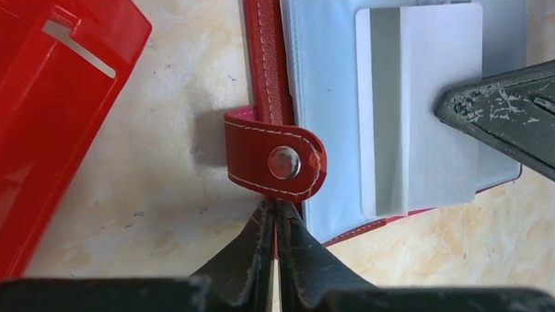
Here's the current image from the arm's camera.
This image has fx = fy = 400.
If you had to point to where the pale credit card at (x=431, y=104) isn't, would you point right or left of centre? Left
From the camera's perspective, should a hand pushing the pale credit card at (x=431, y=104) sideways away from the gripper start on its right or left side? Left
